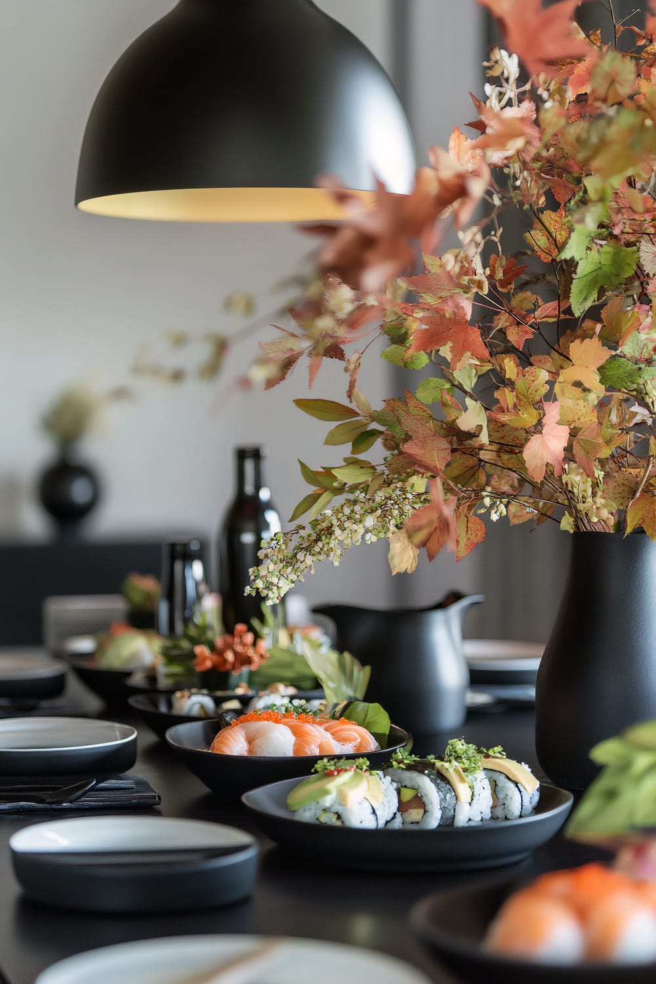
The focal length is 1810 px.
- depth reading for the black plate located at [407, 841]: 4.0 feet
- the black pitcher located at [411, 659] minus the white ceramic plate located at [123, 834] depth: 1.6 feet
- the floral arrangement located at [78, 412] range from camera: 14.6 feet
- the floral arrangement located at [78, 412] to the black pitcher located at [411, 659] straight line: 9.3 feet
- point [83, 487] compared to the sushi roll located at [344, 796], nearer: the sushi roll located at [344, 796]
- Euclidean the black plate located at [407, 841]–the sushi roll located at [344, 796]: 0.2 feet
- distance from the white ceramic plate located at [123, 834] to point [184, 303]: 11.4 feet
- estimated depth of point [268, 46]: 5.8 feet
